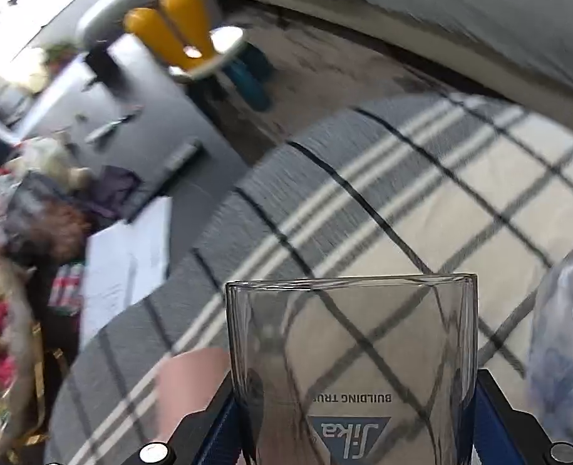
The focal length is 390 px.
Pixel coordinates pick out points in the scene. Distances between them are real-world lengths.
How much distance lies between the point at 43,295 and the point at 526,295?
0.661m

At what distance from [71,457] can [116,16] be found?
7.092 ft

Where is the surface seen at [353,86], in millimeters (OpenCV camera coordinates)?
(191, -457, 1125)

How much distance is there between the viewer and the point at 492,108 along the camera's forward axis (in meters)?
0.273

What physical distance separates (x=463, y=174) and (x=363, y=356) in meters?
0.209

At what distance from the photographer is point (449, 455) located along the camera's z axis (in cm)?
8.0

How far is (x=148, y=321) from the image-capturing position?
0.306 metres

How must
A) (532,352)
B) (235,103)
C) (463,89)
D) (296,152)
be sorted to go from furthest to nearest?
(235,103), (463,89), (296,152), (532,352)

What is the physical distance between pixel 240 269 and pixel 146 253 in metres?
0.242

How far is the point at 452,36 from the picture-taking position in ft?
2.312

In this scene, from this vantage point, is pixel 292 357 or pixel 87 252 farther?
pixel 87 252

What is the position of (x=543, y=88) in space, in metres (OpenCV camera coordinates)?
(0.461, -0.290, 0.572)

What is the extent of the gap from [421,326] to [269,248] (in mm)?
207

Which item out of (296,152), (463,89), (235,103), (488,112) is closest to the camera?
(488,112)

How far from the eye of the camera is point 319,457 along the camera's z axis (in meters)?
0.087

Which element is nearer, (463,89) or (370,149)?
(370,149)

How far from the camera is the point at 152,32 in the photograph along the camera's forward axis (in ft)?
3.044

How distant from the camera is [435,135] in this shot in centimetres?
28.0

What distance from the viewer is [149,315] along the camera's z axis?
1.014 ft

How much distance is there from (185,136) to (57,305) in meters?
0.326

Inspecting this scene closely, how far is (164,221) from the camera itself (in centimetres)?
50.0

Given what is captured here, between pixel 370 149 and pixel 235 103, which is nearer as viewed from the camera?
pixel 370 149

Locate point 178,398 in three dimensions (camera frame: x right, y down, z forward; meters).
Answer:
(-0.062, 0.087, 0.190)
